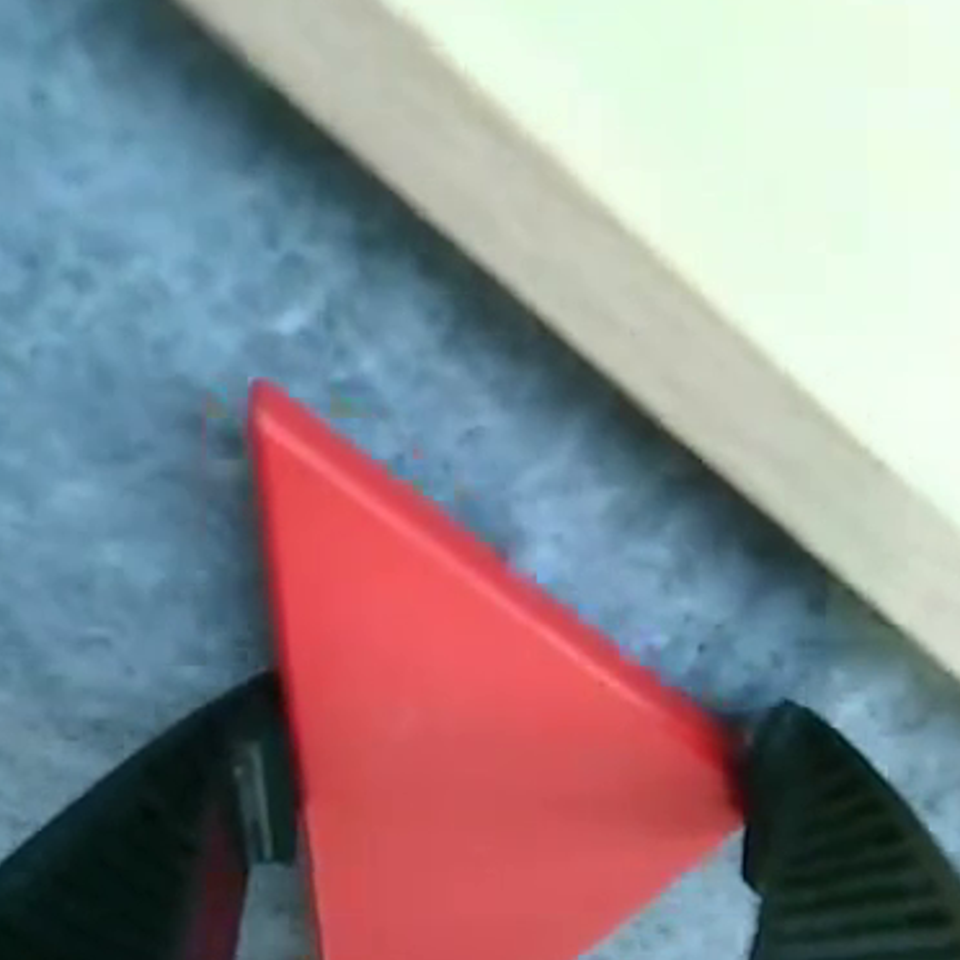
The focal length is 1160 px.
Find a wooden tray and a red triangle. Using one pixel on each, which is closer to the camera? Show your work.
Wooden tray: pixel (832, 158), depth ≈ 8.8 cm
Red triangle: pixel (507, 785), depth ≈ 11.0 cm
Compare the depths: 8.8 < 11.0
Closer to the camera: wooden tray
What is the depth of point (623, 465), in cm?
10.4
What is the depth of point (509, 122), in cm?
8.2
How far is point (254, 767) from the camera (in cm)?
10.4
